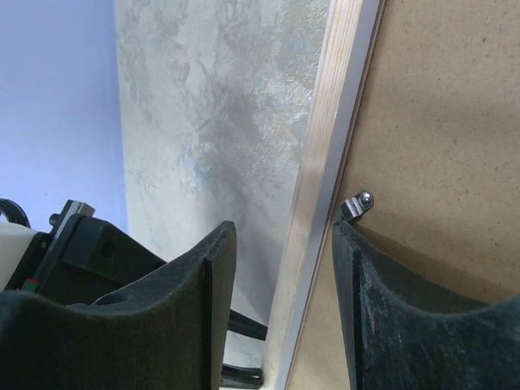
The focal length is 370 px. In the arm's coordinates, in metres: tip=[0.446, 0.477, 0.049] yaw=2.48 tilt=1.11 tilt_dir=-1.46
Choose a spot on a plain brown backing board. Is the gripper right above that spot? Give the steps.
Plain brown backing board: at (498, 154)
Going straight down, the gripper lands at: (314, 221)
Gap right in the image ≈ 0.067 m
Gap up in the image ≈ 0.034 m
Image right, in the arm's axes = (cos(yaw), sin(yaw)) = (cos(2.48), sin(2.48)) = (-0.789, 0.614)
Image up, in the arm's axes = (-sin(yaw), cos(yaw)) = (-0.614, -0.789)
Move = gap right · image right + gap up · image up = 0.067 · (-0.789, 0.614) + 0.034 · (-0.614, -0.789) = (-0.074, 0.014) m
New position = tip + move = (0.446, 0.477) + (-0.074, 0.014) = (0.372, 0.491) m
Length of the move = √((-0.074)² + 0.014²) = 0.075 m
Lined up (within 0.02 m)? 0.075 ≥ 0.02, so no
